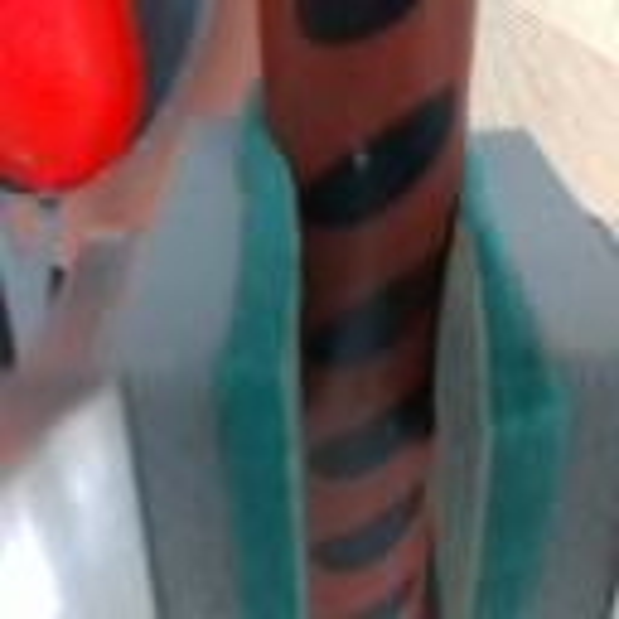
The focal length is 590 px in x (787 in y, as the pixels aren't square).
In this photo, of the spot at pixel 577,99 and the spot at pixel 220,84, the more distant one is the spot at pixel 577,99.
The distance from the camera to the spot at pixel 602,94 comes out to twenty-five centimetres.
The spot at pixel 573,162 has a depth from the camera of twenty-six centimetres.
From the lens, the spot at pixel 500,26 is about twenty-four centimetres away.
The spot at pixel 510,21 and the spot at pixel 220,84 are twelve centimetres apart.
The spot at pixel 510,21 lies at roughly twenty-four centimetres from the camera.
